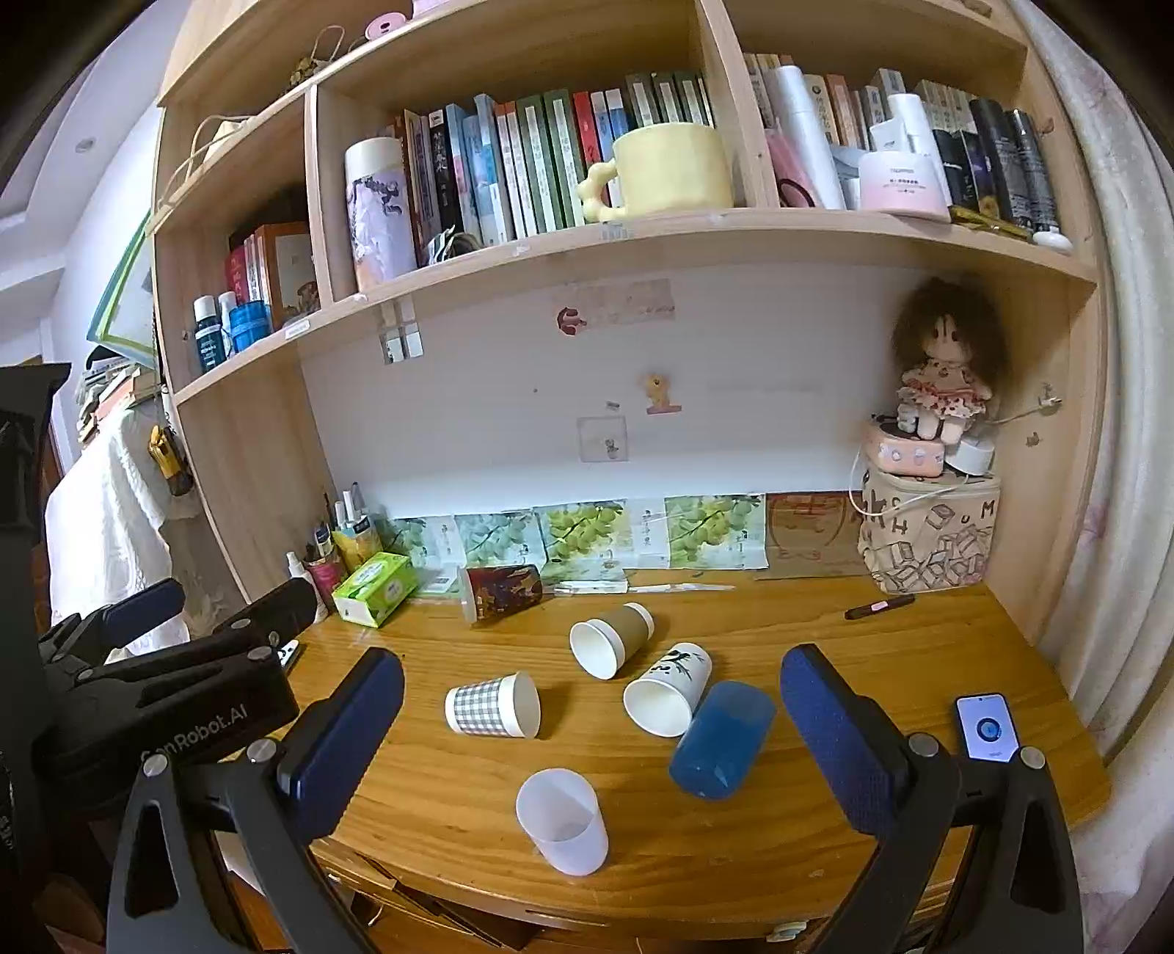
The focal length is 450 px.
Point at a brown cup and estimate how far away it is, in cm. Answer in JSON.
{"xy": [611, 639], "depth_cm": 47.6}
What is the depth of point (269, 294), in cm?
48.3
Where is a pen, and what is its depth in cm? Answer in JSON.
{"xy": [879, 606], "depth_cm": 49.7}
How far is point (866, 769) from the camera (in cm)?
6.6
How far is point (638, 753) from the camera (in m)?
0.397
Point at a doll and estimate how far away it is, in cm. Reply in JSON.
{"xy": [943, 378], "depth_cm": 43.0}
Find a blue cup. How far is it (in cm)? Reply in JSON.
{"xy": [723, 738], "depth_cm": 33.9}
